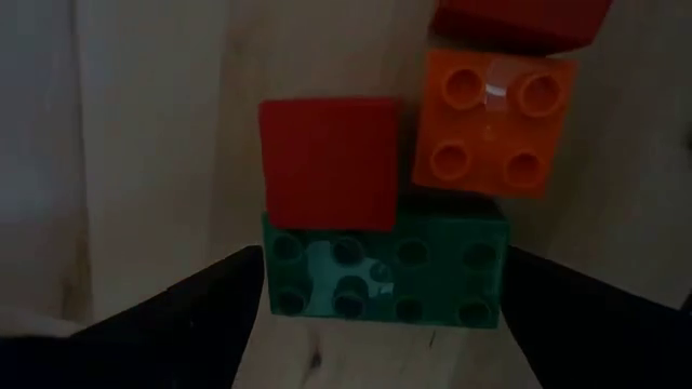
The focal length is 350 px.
### what is distance of the long green plastic brick at (x=414, y=275) to the camera
Report lengths in centimetres.
8.8

### What's the minimum gripper opening that fits around the orange block at (x=495, y=96) in centimetres?
3.0

### What would you say the width of the red block at (x=328, y=135) is in centimetres?
2.9

